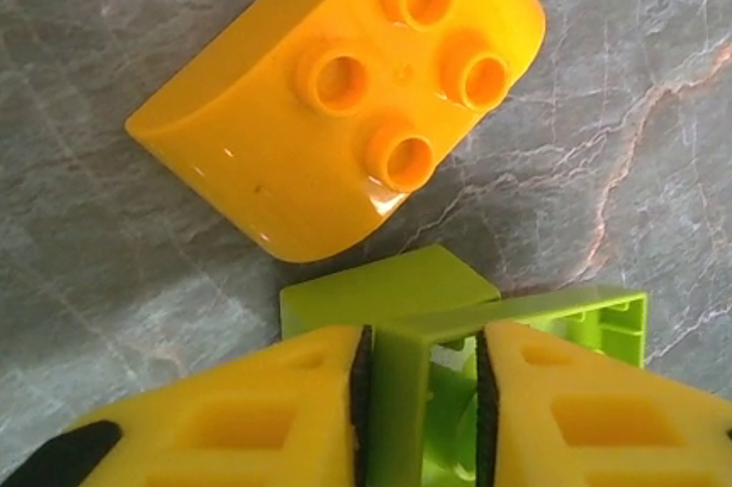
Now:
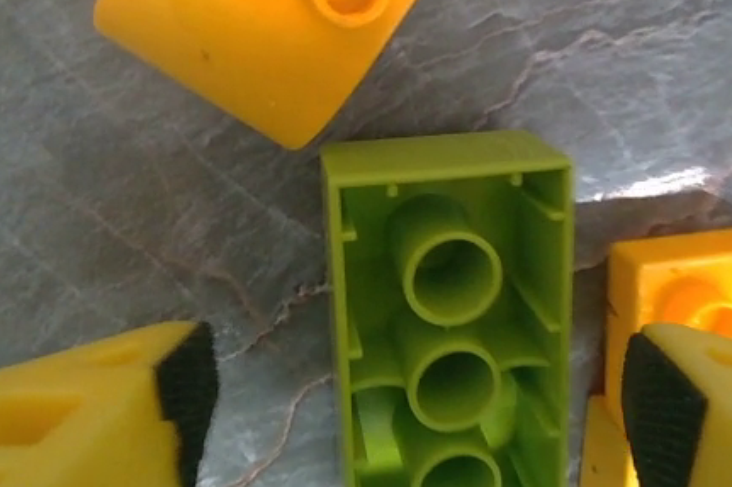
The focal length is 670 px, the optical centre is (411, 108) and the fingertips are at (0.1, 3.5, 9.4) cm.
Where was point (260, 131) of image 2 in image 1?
[261, 245]
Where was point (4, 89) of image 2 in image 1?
[0, 169]
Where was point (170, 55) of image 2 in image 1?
[222, 183]
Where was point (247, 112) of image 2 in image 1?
[263, 233]
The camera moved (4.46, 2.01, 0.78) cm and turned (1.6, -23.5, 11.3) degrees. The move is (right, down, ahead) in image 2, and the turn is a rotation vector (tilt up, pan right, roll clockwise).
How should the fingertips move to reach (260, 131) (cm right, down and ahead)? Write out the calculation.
In image 1: (261, 245)
Lens distortion: small
Without the rotation = (261, 245) rotated by (-1.6, 23.5, -11.3) degrees = (570, 265)
Shift in x = 570 − 260 = 310 px
Pixels from centre = 570 − 411 = 159 px
Depth = (focal length × move right − pixels from centre × move ahead) / shift = (670 × 4.46 − 159 × 0.78) / 310 = (2988.2 − 124.02) / 310 = 2864.18 / 310 = 9.2 cm
Right of the camera = (x − centre x) × depth / focal length = (260 − 411) × 9.2 / 670 = -2.1 cm
Down from the camera = (y − centre y) × depth / focal length = (131 − 108) × 9.2 / 670 = 0.3 cm
Offset = (right, down, depth) − fingertips = (-2.1, 0.3, 9.2) − (0.1, 3.5, 9.4) = (-2.2, -3.2, -0.2) cm
Is that point where the fingertips would close? no
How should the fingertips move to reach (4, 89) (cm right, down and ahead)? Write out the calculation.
In image 1: (0, 169)
Lens distortion: small
Without the rotation = (0, 169) rotated by (-1.6, 23.5, -11.3) degrees = (332, 222)
Shift in x = 332 − 4 = 328 px
Pixels from centre = 332 − 411 = -79 px
Depth = (focal length × move right − pixels from centre × move ahead) / shift = (670 × 4.46 − (-79) × 0.78) / 328 = (2988.2 − (-61.62)) / 328 = 3049.82 / 328 = 9.3 cm
Right of the camera = (x − centre x) × depth / focal length = (4 − 411) × 9.3 / 670 = -5.6 cm
Down from the camera = (y − centre y) × depth / focal length = (89 − 108) × 9.3 / 670 = -0.3 cm
Offset = (right, down, depth) − fingertips = (-5.6, -0.3, 9.3) − (0.1, 3.5, 9.4) = (-5.7, -3.8, -0.1) cm
Is that point where the fingertips would close? no
